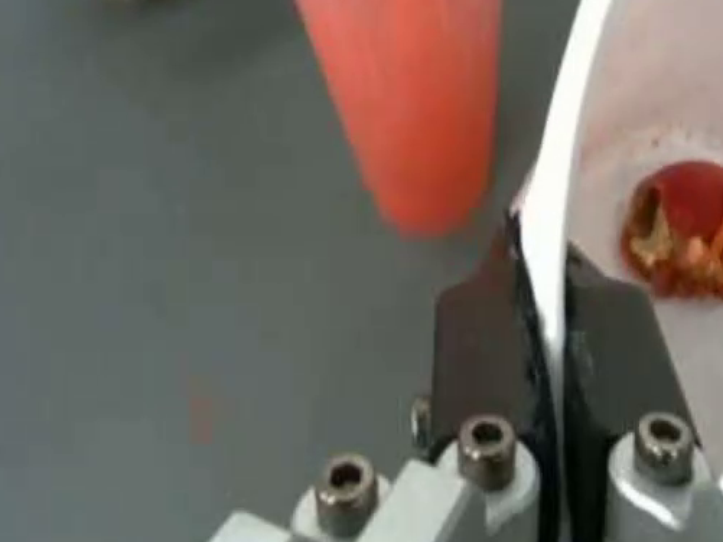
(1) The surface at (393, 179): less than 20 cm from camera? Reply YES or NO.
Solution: NO
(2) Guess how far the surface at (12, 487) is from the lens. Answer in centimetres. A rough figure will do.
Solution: 30 cm
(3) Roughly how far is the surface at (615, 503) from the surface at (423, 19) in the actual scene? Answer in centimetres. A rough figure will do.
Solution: 13 cm
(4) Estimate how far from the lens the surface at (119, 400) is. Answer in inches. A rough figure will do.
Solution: 12 in
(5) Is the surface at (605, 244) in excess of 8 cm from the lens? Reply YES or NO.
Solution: YES
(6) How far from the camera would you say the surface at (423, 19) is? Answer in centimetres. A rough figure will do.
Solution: 19 cm
